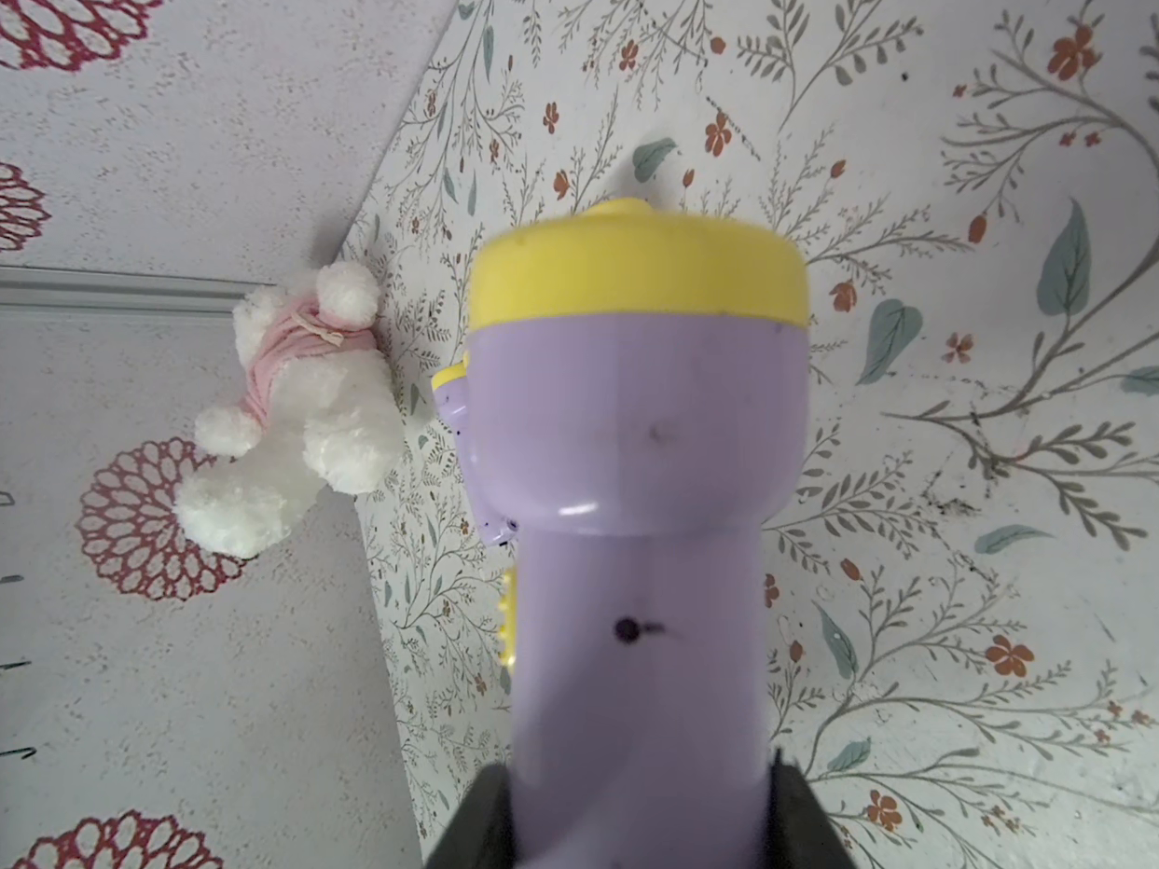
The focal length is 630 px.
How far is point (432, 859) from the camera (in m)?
0.07
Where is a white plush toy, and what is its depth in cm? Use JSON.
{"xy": [314, 427], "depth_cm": 48.0}
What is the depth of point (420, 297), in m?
0.55
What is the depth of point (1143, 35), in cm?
17.8
